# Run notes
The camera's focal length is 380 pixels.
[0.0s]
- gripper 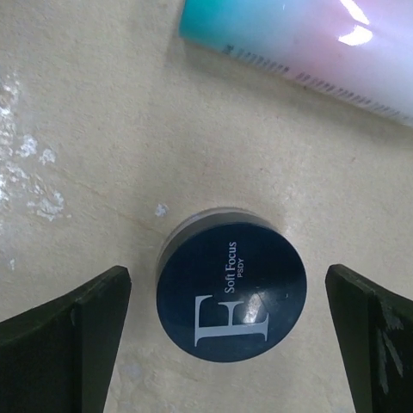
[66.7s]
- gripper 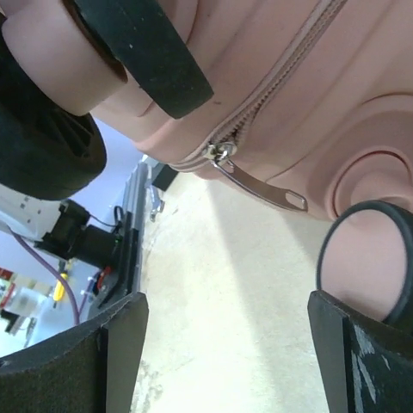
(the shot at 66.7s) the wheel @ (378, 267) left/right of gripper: right
